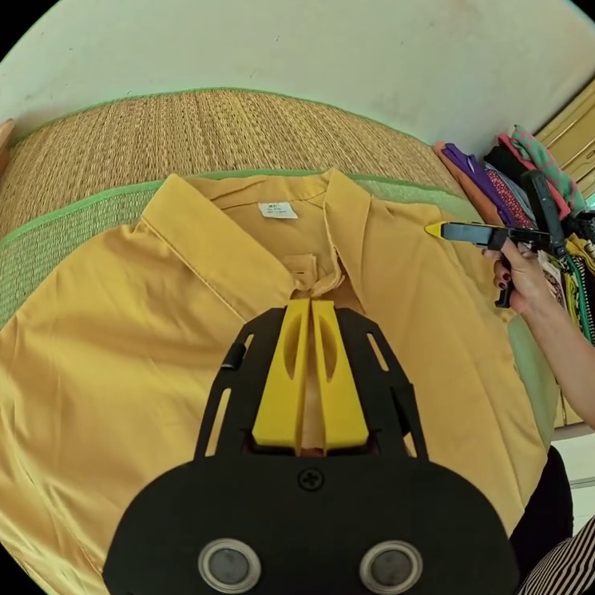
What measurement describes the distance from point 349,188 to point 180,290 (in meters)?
0.231

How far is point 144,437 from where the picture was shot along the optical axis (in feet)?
0.414

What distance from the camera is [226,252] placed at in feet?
0.611

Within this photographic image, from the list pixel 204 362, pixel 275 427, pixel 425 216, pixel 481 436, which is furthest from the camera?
pixel 425 216

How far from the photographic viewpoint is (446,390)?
23.8 cm

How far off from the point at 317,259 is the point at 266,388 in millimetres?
182

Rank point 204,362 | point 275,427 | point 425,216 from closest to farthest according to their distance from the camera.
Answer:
point 275,427
point 204,362
point 425,216

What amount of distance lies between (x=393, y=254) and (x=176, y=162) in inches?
12.59

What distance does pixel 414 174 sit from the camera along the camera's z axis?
0.485m

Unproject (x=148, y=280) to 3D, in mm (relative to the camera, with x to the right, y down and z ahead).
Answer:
(-131, -16, 172)

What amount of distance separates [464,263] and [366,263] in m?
0.263

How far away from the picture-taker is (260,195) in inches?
10.03

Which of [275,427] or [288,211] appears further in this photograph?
[288,211]

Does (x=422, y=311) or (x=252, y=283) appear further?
(x=422, y=311)

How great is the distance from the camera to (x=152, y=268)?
17.6 cm

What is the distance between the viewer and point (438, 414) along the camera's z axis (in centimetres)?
22.1

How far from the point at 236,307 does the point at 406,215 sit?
320 millimetres

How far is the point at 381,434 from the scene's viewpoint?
5.8cm

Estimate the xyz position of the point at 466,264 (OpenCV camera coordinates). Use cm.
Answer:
(33.2, -6.9, 36.1)

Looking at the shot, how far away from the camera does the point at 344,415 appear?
0.212 feet

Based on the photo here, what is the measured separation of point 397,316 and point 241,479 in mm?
241

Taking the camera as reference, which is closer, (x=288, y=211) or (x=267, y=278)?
(x=267, y=278)

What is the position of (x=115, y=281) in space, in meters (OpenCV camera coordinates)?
(-0.160, -0.016, 0.159)
